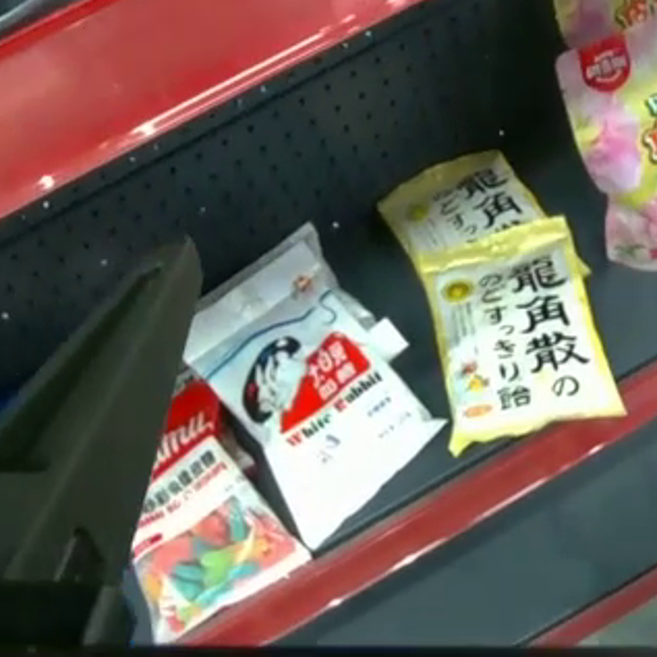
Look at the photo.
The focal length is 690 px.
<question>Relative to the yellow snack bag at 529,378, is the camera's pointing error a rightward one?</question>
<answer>No.</answer>
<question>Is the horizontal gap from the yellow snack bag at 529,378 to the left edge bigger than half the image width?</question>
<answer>Yes.</answer>
